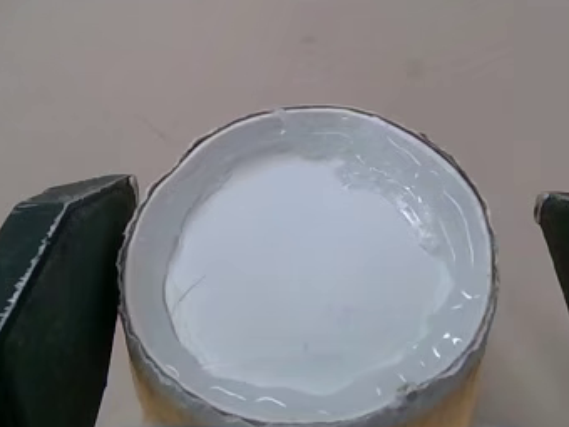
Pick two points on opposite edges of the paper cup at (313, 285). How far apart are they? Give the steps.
Actual span ≈ 4.7 cm
Edges: (127, 243), (489, 325)
Span in pixels = √((489 − 127)² + (325 − 243)²) = 371 px
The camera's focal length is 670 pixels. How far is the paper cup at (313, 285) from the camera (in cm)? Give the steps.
Depth = focal length × actual span ÷ span in pixels = 670 × 4.7 ÷ 371 = 8.5 cm
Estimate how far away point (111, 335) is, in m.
0.092
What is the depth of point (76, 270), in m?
0.077
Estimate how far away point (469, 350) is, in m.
0.077
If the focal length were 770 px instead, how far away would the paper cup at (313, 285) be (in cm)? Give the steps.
Depth = focal length × actual span ÷ span in pixels = 770 × 4.7 ÷ 371 = 9.8 cm
